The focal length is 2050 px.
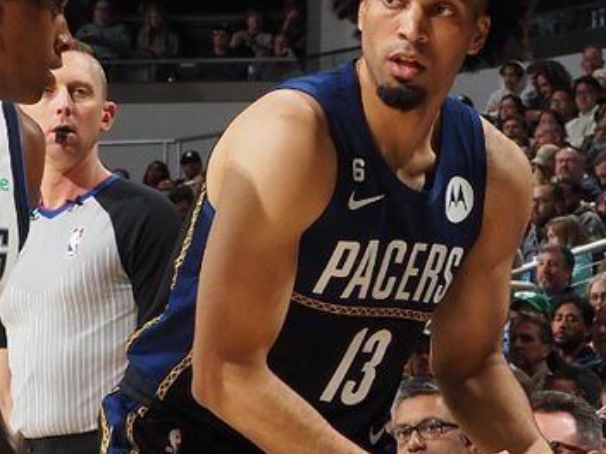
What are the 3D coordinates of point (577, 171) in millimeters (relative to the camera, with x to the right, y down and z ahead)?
(1919, -394, 14494)

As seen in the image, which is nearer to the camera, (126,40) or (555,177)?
(555,177)

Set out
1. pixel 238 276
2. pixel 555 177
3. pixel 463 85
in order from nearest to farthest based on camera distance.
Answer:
pixel 238 276
pixel 555 177
pixel 463 85

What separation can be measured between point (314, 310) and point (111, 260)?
1.95 metres

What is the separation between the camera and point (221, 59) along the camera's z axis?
77.5 feet

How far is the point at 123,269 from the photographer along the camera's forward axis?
6006 millimetres

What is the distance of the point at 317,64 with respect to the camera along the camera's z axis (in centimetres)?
2336

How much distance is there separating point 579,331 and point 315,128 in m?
6.67

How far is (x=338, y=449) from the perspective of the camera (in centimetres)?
385

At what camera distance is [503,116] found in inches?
673

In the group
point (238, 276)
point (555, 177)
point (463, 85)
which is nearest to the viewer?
point (238, 276)

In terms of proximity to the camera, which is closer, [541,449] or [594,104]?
[541,449]

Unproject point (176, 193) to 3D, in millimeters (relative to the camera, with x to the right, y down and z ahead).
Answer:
(-1012, -268, 16406)

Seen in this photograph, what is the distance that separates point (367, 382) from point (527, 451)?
0.39 meters

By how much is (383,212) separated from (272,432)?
532 mm

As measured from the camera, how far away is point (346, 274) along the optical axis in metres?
4.11

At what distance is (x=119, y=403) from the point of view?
14.6ft

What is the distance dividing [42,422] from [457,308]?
74.3 inches

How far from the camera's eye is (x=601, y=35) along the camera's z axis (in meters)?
20.7

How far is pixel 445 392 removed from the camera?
4.52 m

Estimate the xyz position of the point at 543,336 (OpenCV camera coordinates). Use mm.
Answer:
(1070, 487, 9265)

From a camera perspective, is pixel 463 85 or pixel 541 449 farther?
pixel 463 85

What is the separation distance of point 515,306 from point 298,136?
5.96 meters
